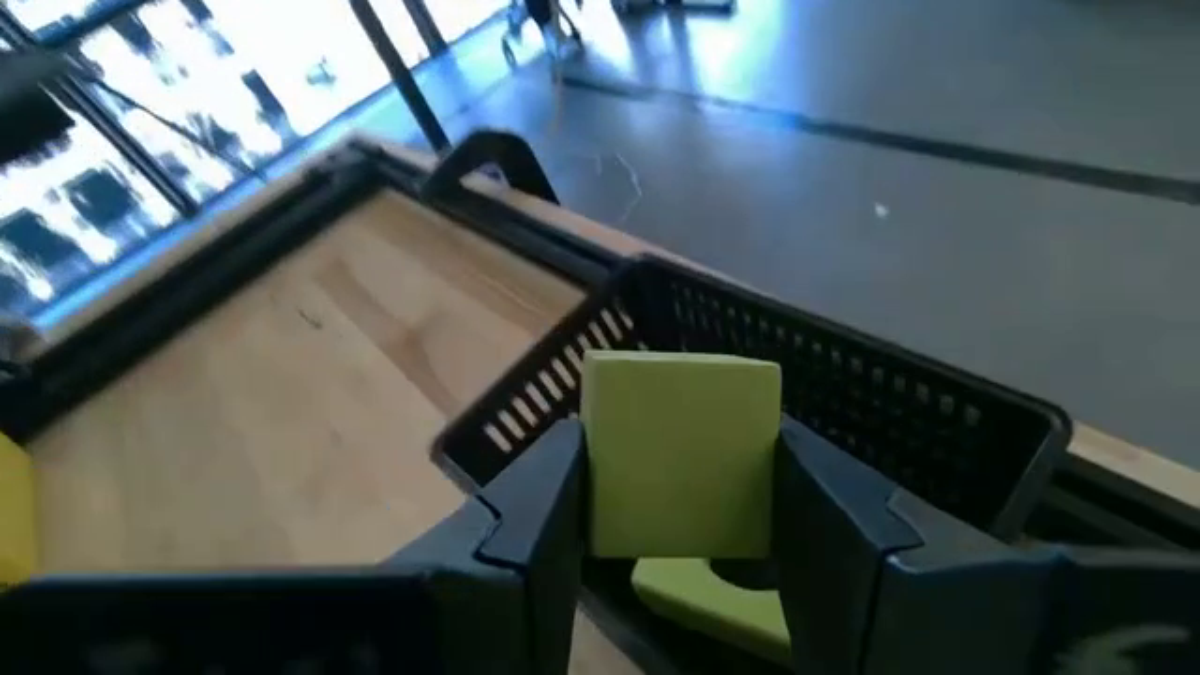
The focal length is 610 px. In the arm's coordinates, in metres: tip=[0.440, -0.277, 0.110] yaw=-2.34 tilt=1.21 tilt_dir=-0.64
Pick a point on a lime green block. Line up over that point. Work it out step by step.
Lime green block: pixel (683, 456)
Going straight down, the gripper lands at: (672, 442)
Offset right in the image ≈ 0.004 m
Offset up in the image ≈ -0.011 m
Image right, in the arm's axes = (cos(yaw), sin(yaw)) = (cos(-2.34), sin(-2.34)) = (-0.696, -0.718)
Image up, in the arm's axes = (-sin(yaw), cos(yaw)) = (0.718, -0.696)
Move = offset right × image right + offset up × image up = 0.004 × (-0.696, -0.718) + (-0.011) × (0.718, -0.696) = (-0.011, 0.005) m
New position = tip + move = (0.440, -0.277) + (-0.011, 0.005) = (0.429, -0.272) m
Distance to move = √((-0.011)² + 0.005²) = 0.012 m
Lined up before the move (within 0.02 m)? 0.012 < 0.02, so yes
